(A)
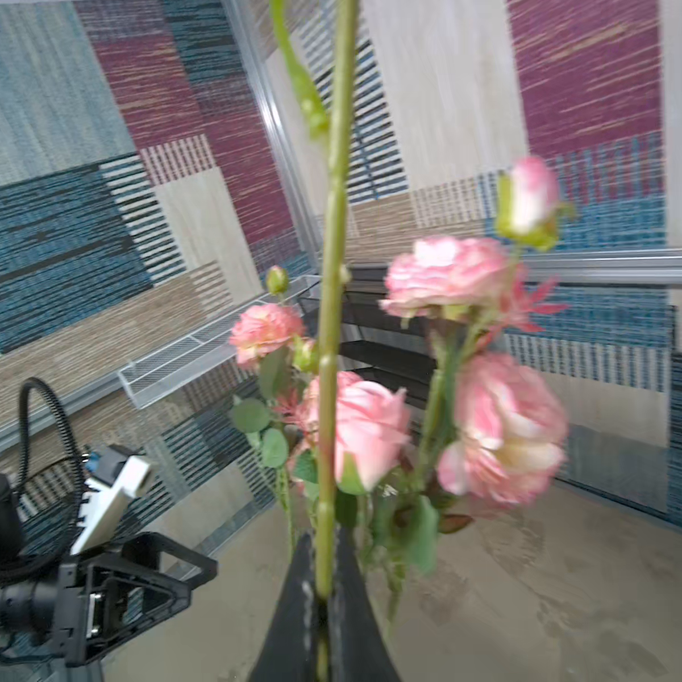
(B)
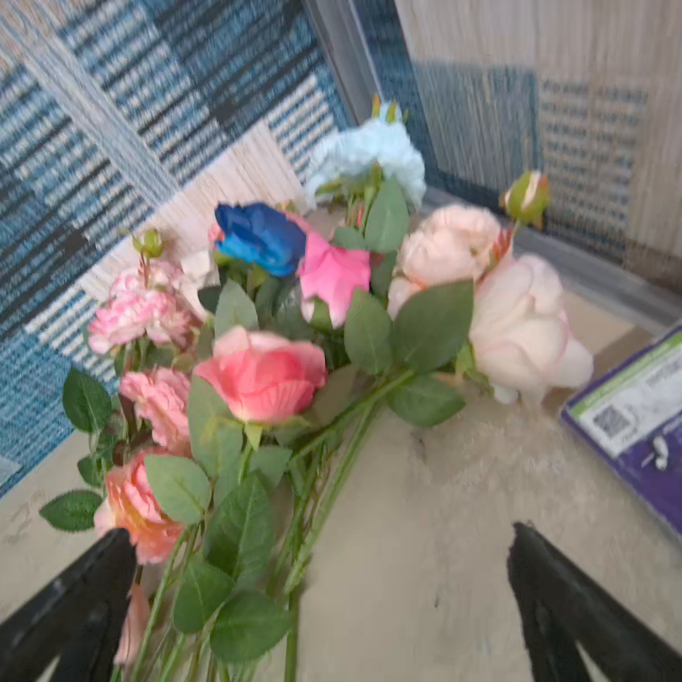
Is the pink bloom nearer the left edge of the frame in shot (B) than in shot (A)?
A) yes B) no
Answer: A)
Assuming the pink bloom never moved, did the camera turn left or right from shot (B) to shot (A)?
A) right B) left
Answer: B)
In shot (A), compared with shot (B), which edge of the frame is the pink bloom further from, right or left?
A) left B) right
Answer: A)
